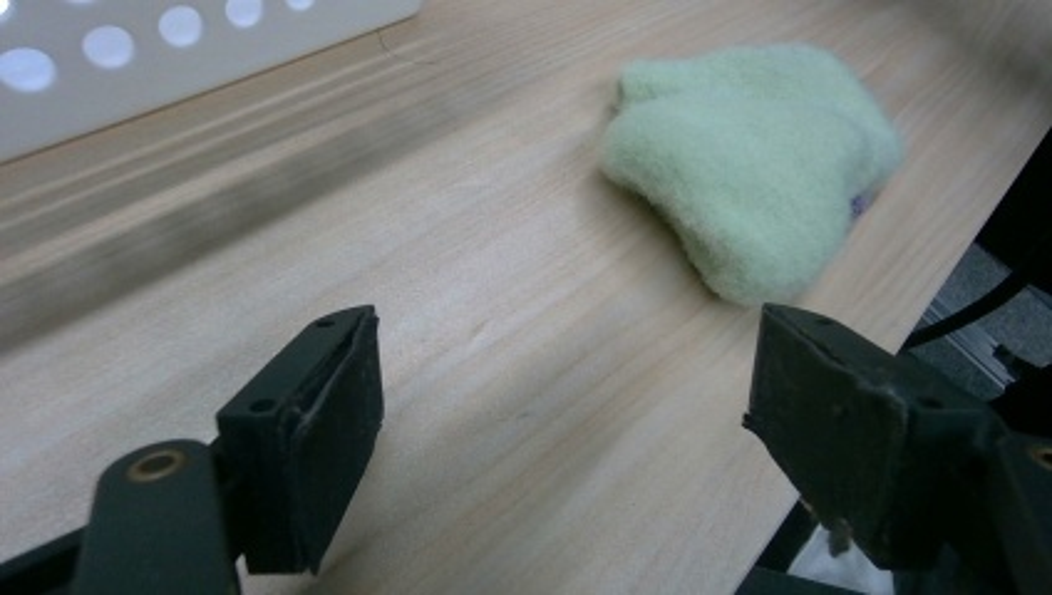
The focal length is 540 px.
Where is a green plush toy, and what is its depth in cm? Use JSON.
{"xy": [750, 142], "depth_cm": 14.9}
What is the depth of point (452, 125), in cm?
15.6
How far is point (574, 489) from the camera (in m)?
0.117
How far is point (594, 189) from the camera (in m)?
0.159
